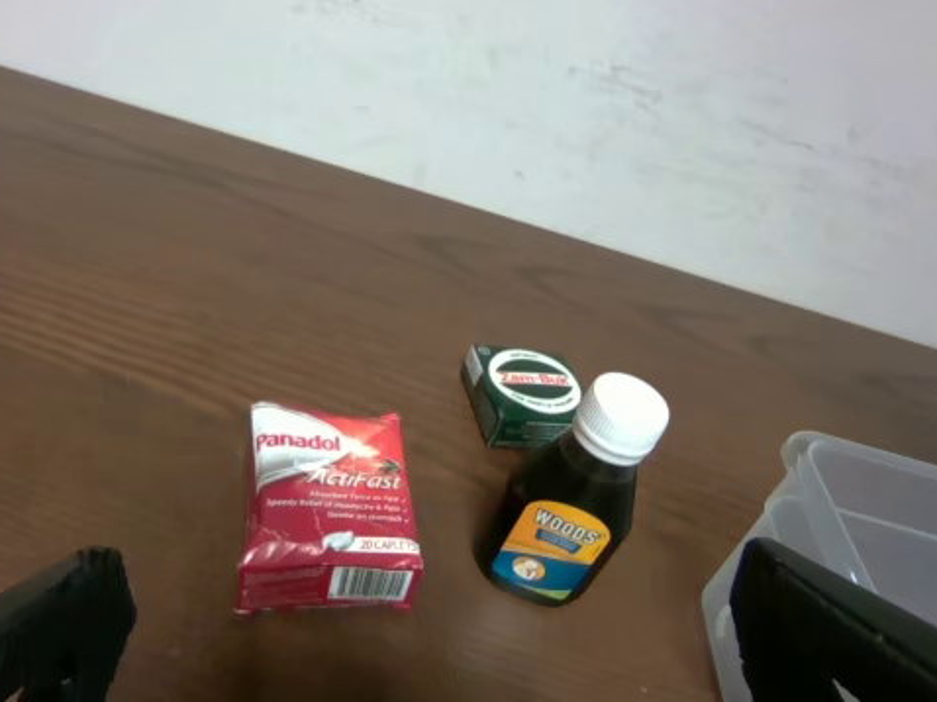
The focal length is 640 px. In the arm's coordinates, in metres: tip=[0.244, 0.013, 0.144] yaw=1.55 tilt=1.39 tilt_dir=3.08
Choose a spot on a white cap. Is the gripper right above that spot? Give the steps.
White cap: at (622, 410)
Going straight down, the gripper lands: below the image
Offset right in the image ≈ 0.088 m
Offset up in the image ≈ 0.112 m
Image right, in the arm's axes = (cos(yaw), sin(yaw)) = (cos(1.55), sin(1.55)) = (0.021, 1.000)
Image up, in the arm's axes = (-sin(yaw), cos(yaw)) = (-1.000, 0.021)
Move = offset right × image right + offset up × image up = 0.088 × (0.021, 1.000) + 0.112 × (-1.000, 0.021) = (-0.110, 0.090) m
Goal = tip + move = (0.244, 0.013) + (-0.110, 0.090) = (0.134, 0.103) m
Distance to move = √((-0.110)² + 0.090²) = 0.142 m
Lined up (within 0.02 m)? 0.142 ≥ 0.02, so no
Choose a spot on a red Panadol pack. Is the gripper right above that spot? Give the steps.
Red Panadol pack: at (330, 555)
Going straight down, the gripper lands: below the image
Offset right in the image ≈ 0.001 m
Offset up in the image ≈ 0.089 m
Image right, in the arm's axes = (cos(yaw), sin(yaw)) = (cos(1.55), sin(1.55)) = (0.021, 1.000)
Image up, in the arm's axes = (-sin(yaw), cos(yaw)) = (-1.000, 0.021)
Move = offset right × image right + offset up × image up = 0.001 × (0.021, 1.000) + 0.089 × (-1.000, 0.021) = (-0.089, 0.003) m
Goal = tip + move = (0.244, 0.013) + (-0.089, 0.003) = (0.155, 0.016) m
Distance to move = √((-0.089)² + 0.003²) = 0.089 m
Lined up (within 0.02 m)? 0.089 ≥ 0.02, so no
